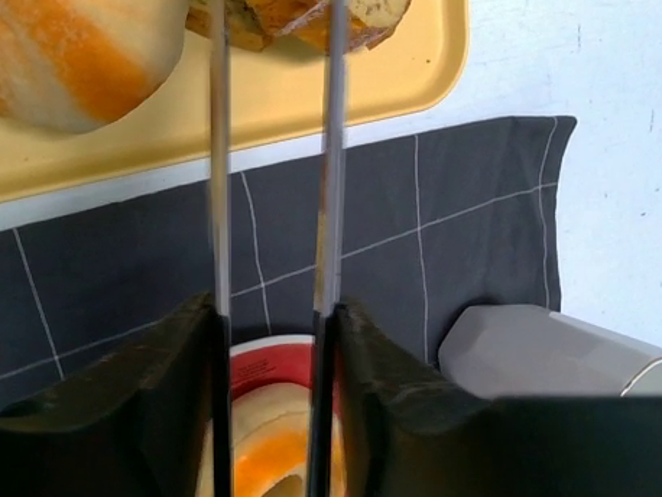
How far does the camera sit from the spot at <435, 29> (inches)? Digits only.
11.4

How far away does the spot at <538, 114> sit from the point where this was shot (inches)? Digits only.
13.7

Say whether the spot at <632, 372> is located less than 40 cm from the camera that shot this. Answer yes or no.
Yes.

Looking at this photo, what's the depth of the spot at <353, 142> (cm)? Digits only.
28.1

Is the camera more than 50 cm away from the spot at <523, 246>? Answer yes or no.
No.

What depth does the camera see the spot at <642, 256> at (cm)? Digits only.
44.5

